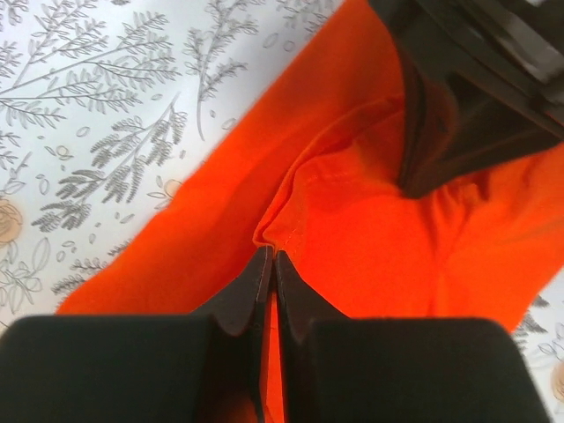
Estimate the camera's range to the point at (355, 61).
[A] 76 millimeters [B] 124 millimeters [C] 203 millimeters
[C] 203 millimeters
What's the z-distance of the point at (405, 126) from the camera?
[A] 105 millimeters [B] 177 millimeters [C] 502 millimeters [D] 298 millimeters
[B] 177 millimeters
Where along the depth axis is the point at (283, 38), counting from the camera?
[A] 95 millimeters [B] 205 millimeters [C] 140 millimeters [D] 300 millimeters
[B] 205 millimeters
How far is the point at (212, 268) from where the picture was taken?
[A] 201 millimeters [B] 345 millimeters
[A] 201 millimeters
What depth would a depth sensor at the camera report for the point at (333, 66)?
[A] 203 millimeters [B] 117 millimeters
[A] 203 millimeters
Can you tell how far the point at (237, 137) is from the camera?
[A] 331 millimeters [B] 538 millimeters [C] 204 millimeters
[C] 204 millimeters
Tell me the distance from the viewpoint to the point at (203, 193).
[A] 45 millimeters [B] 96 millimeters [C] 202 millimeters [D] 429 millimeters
[C] 202 millimeters
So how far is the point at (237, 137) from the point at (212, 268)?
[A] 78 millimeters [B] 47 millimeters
[A] 78 millimeters
